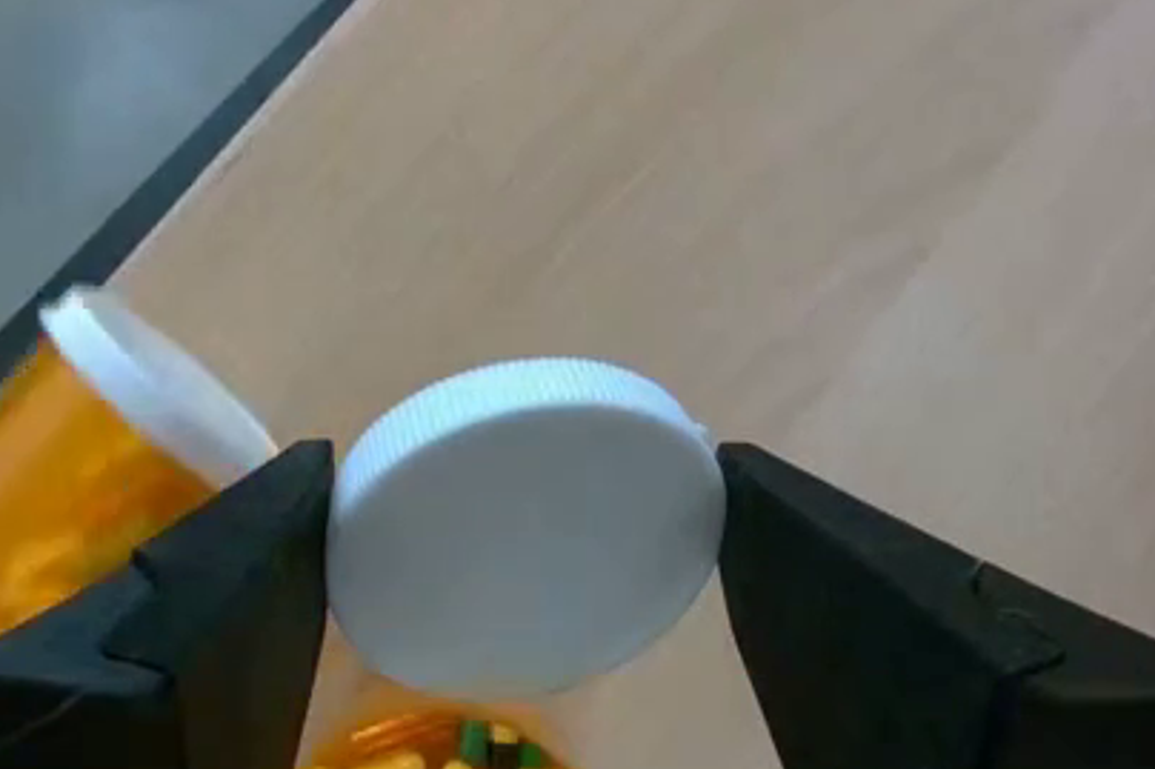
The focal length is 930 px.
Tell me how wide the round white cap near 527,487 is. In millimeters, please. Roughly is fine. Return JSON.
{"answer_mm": 42}

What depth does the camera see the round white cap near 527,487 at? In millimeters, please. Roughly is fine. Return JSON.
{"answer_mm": 94}

